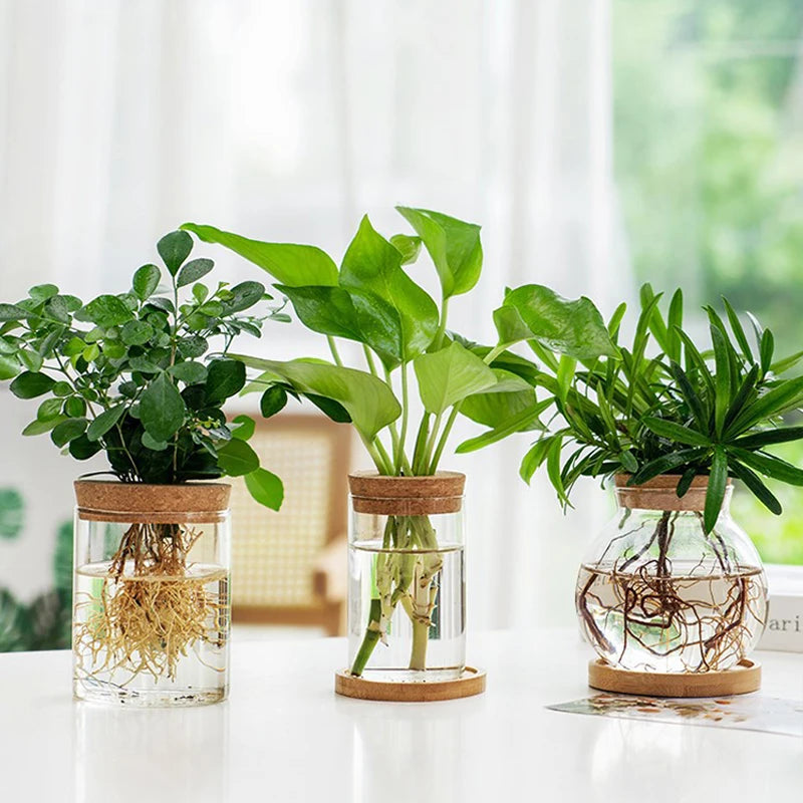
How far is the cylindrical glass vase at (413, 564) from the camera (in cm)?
150.8
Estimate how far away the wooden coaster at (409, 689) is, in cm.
151.0
